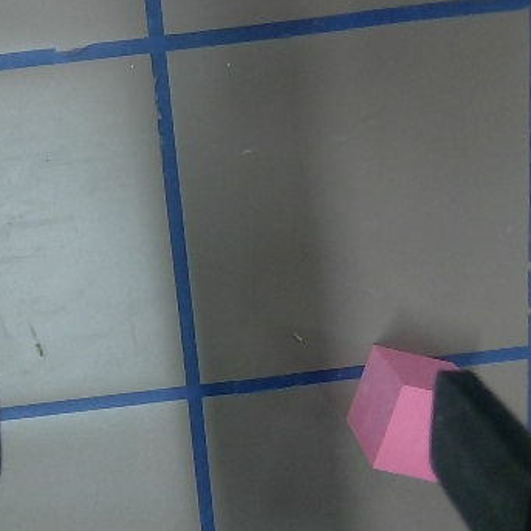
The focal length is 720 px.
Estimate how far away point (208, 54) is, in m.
0.453
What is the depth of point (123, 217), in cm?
47.5
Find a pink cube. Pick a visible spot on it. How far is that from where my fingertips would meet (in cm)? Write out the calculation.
Where the fingertips would meet: at (214, 385), depth: about 15.9 cm
Pink cube: at (389, 417), depth: about 44.8 cm
Ahead = object depth - fingertip depth = 44.8 - 15.9 = 28.9 cm
Right of the fingertips: about 12.9 cm
Down from the fingertips: about 9.0 cm
Distance = sqrt(ahead^2 + right^2 + down^2) = sqrt(28.9^2 + 12.9^2 + 9.0^2) = 32.9 cm
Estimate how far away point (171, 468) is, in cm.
51.6
